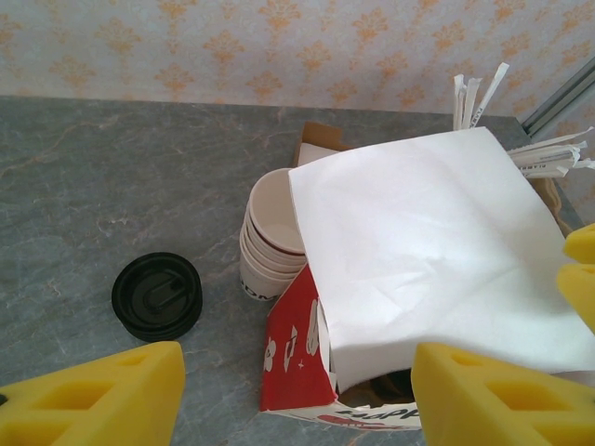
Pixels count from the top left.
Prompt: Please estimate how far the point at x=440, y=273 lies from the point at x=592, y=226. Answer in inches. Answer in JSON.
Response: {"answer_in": 3.7}

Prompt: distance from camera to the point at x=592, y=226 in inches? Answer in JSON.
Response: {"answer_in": 8.7}

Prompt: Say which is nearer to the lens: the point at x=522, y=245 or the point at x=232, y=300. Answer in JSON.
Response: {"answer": "point at x=522, y=245"}

